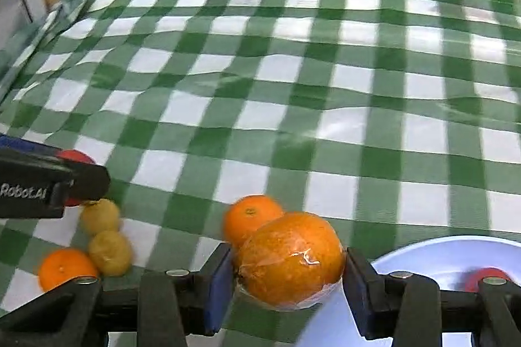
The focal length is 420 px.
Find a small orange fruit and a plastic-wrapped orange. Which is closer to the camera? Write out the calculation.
Small orange fruit: at (252, 212), depth ≈ 24.6 cm
Plastic-wrapped orange: at (292, 257), depth ≈ 13.1 cm
Compare the depths: 13.1 < 24.6
Closer to the camera: plastic-wrapped orange
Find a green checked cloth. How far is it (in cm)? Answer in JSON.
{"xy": [408, 11], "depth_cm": 39.3}
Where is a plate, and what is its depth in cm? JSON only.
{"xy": [329, 341], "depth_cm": 20.4}
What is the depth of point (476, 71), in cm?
34.4
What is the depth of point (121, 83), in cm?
35.4
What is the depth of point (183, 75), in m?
0.357
